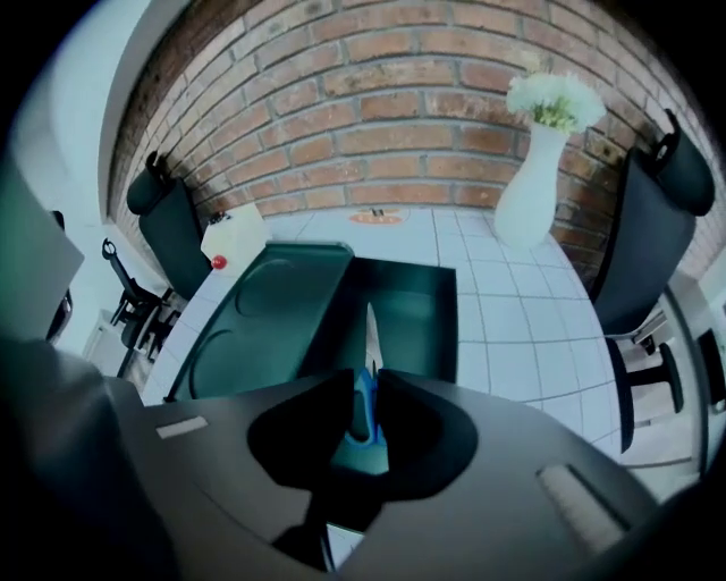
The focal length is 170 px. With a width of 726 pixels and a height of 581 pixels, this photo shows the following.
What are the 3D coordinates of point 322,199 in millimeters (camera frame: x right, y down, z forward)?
(-103, -224, 397)

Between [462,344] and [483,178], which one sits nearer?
[462,344]

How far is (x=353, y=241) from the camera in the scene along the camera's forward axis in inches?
12.98

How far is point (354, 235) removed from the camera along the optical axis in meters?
0.340

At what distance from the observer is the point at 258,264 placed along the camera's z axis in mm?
218

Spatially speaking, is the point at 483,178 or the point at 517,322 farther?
the point at 483,178

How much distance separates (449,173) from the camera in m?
0.284

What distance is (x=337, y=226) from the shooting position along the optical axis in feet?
1.220

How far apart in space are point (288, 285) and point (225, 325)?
0.304 feet

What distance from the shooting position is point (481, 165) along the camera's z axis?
9.88 inches

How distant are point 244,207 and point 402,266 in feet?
1.126

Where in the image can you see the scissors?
(369, 411)

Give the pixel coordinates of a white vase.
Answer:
(531,193)

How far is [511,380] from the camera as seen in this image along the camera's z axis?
141 millimetres

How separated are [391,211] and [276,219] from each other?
0.341 meters

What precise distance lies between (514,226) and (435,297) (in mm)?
191

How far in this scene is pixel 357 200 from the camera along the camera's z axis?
1.254 feet

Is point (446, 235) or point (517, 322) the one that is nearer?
point (517, 322)

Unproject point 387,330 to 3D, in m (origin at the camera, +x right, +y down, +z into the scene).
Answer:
(0.030, 0.054, 0.209)
